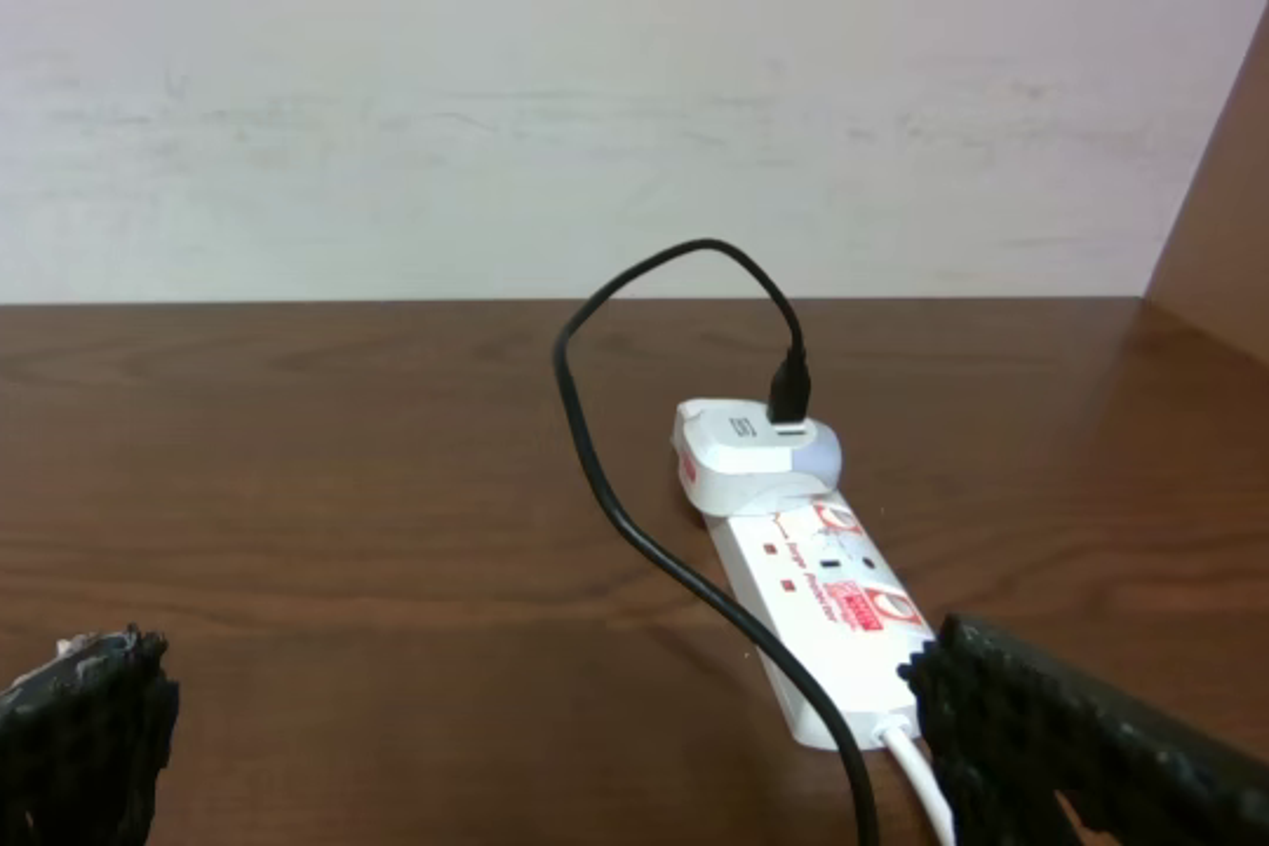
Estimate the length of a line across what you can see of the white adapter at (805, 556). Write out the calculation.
True size ≈ 15.7 cm
Edge pixels: (727, 400), (891, 728)
Size in pixels = sqrt((891 - 727)^2 + (728 - 400)^2) = 367 px
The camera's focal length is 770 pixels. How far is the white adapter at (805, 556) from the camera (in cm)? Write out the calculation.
Distance = focal length * true size / size in pixels = 770 * 15.7 / 367 = 32.9 cm
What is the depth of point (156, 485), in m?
0.405
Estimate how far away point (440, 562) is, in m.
0.354
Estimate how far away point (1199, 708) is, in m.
0.286
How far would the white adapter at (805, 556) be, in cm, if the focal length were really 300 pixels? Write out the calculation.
Distance = focal length * true size / size in pixels = 300 * 15.7 / 367 = 12.8 cm
